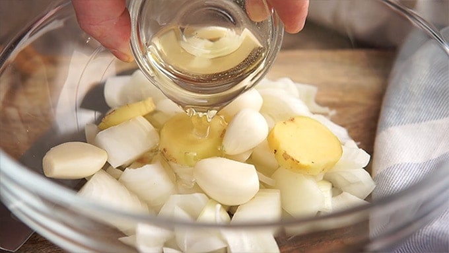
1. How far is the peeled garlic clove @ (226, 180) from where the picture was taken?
I'd estimate 385 millimeters.
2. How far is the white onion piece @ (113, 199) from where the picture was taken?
I'd estimate 388 millimeters.
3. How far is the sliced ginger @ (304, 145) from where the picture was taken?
I'd estimate 405 millimeters.
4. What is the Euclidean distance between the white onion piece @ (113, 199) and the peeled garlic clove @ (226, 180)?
The distance is about 45 millimeters.
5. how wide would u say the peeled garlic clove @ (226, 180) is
My estimate is 17 millimeters.
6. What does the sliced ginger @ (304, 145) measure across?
That'd be about 23 millimeters.
